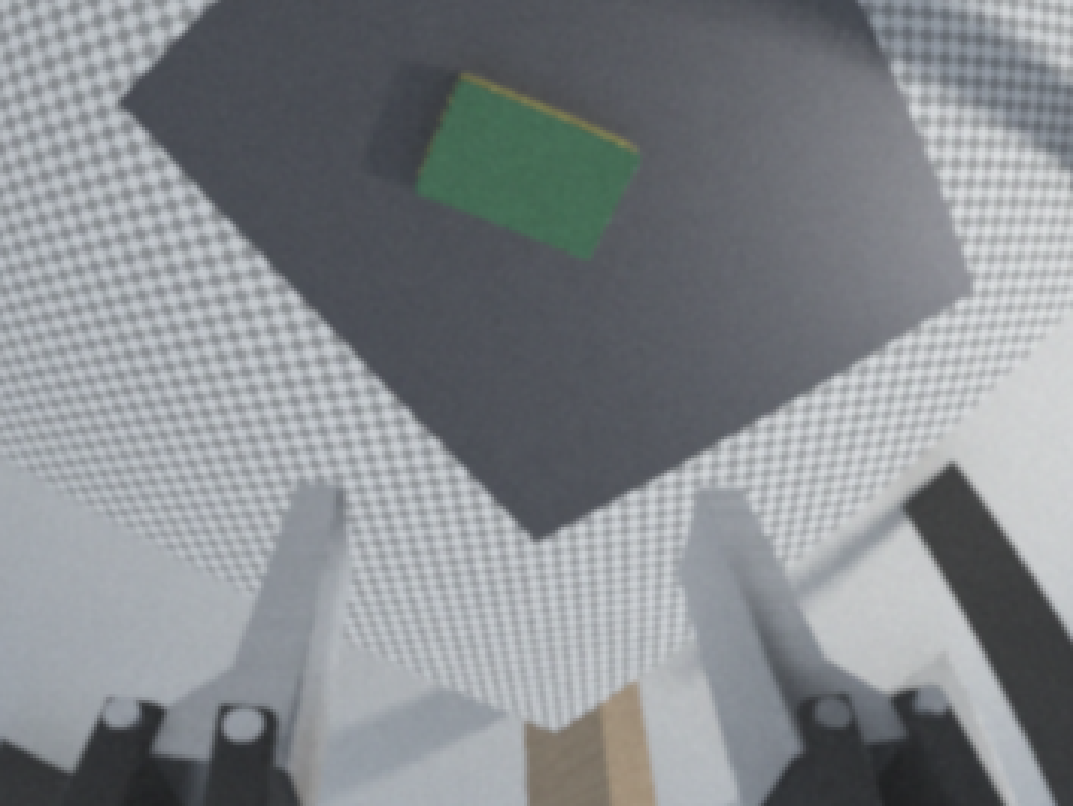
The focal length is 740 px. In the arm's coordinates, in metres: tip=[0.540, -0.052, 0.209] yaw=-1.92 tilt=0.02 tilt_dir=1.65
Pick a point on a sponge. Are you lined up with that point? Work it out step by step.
Sponge: pixel (525, 168)
Spot straight below the gripper: (497, 150)
Error right in the image ≈ 0.015 m
Error up in the image ≈ -0.008 m
Image right, in the arm's axes = (cos(yaw), sin(yaw)) = (cos(-1.92), sin(-1.92)) = (-0.342, -0.940)
Image up, in the arm's axes = (-sin(yaw), cos(yaw)) = (0.940, -0.342)
Move = error right * image right + error up * image up = 0.015 * (-0.342, -0.940) + (-0.008) * (0.940, -0.342) = (-0.013, -0.011) m
Target = tip + move = (0.540, -0.052) + (-0.013, -0.011) = (0.527, -0.063) m
Length of the move = sqrt((-0.013)^2 + (-0.011)^2) = 0.017 m
Lined up (within 0.02 m)? 0.017 < 0.02, so yes
